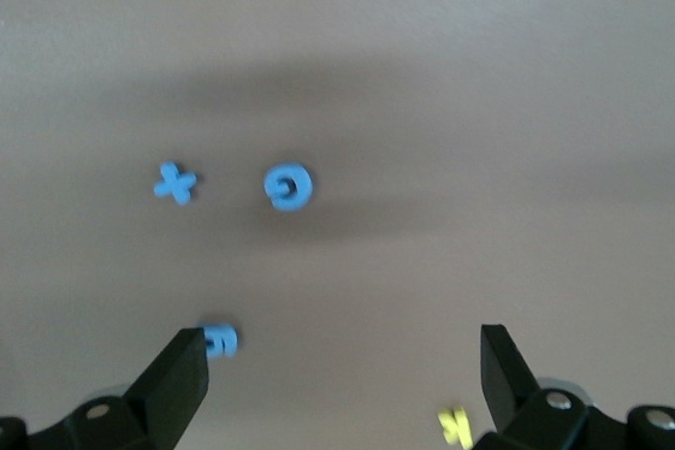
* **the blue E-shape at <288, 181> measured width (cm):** 3.4
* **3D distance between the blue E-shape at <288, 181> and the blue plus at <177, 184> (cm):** 7.8
